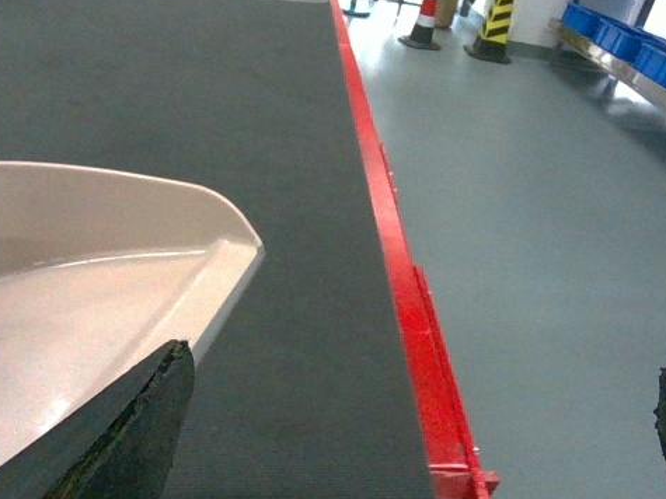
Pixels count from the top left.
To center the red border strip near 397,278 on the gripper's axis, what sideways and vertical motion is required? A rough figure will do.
It's 1 cm to the right and 25 cm down in the gripper's frame.
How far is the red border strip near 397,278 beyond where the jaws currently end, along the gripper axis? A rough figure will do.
About 36 cm along the axis.
